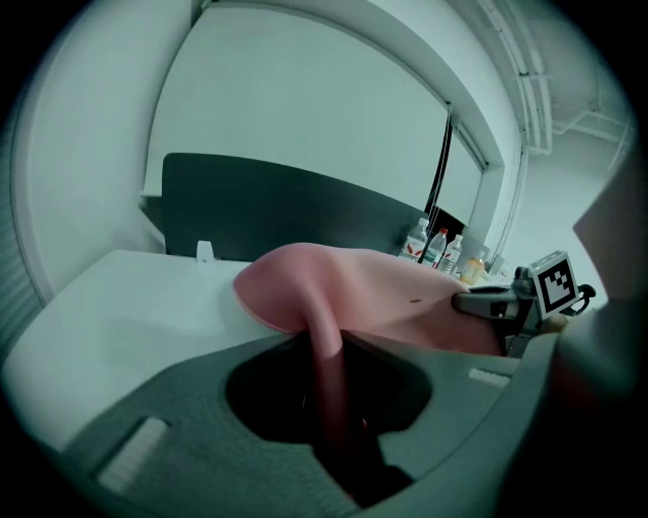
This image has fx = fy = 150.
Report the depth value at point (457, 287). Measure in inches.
7.6 inches
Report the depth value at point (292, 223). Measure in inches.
14.5 inches
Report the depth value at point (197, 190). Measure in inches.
10.4 inches
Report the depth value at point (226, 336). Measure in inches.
7.5 inches
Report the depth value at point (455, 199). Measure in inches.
35.7 inches
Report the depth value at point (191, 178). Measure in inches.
9.7 inches
